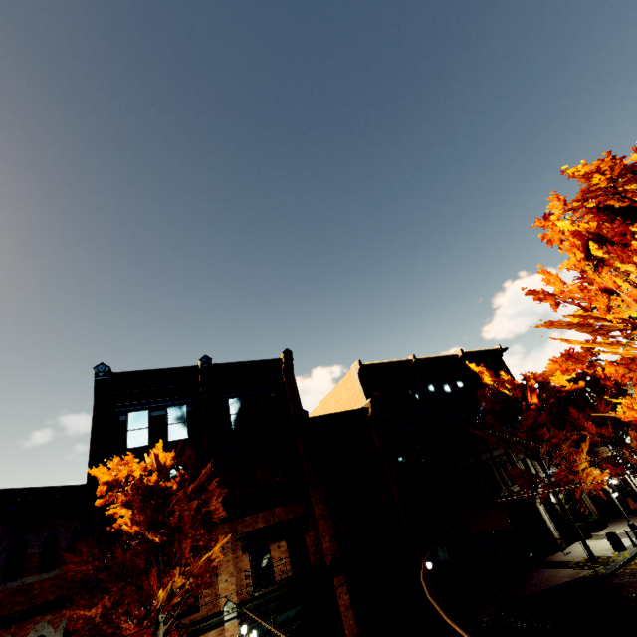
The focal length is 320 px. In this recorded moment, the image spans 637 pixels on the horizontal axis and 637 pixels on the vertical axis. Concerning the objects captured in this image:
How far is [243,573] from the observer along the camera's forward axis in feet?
46.4

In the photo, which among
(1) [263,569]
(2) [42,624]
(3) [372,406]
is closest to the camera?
(2) [42,624]

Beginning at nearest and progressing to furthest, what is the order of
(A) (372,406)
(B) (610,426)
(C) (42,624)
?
(C) (42,624) → (A) (372,406) → (B) (610,426)

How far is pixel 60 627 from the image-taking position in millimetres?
10641

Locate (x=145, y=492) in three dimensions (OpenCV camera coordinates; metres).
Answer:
(-5.94, 5.98, 10.96)

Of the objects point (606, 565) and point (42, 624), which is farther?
point (606, 565)

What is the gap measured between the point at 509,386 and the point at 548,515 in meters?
9.99

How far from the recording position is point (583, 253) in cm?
726

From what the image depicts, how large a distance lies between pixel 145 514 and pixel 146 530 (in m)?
0.69

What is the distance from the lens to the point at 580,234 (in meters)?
7.41

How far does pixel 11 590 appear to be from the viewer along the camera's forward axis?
1002 centimetres

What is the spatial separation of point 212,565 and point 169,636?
8.72 feet

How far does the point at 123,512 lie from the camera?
35.3 ft

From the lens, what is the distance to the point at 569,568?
1744 centimetres

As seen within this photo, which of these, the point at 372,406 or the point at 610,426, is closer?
the point at 372,406

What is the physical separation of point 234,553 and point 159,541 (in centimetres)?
486

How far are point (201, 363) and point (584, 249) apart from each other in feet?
56.6

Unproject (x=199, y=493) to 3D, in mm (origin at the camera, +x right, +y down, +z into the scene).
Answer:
(-4805, 7057, 12867)

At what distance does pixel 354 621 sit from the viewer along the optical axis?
14281mm

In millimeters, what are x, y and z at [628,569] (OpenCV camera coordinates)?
(15157, 12286, 15570)

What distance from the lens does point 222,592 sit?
43.9 ft

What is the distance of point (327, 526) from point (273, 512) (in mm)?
2888

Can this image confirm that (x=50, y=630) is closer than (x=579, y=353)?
No
